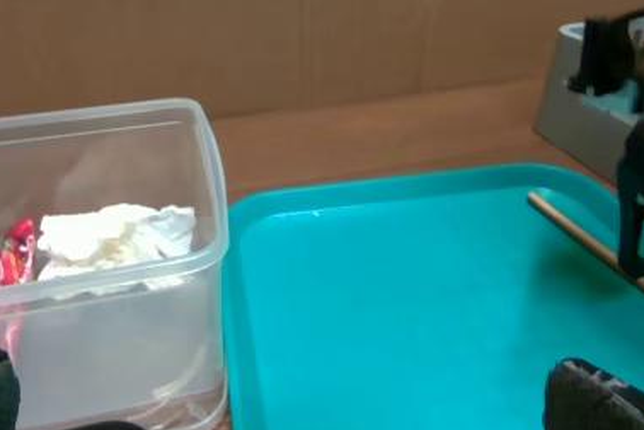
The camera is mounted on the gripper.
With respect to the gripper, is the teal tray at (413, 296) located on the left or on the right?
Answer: Right
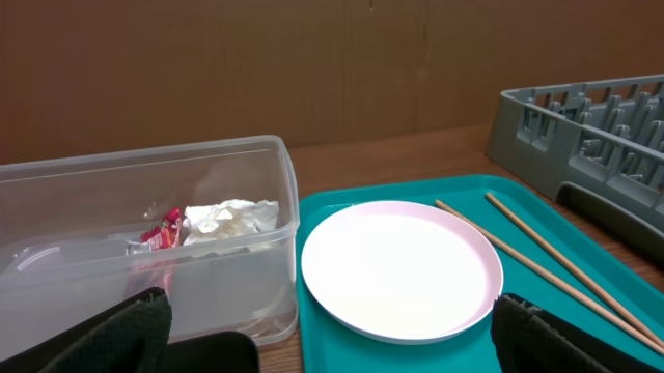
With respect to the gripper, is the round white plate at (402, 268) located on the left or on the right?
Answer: Right
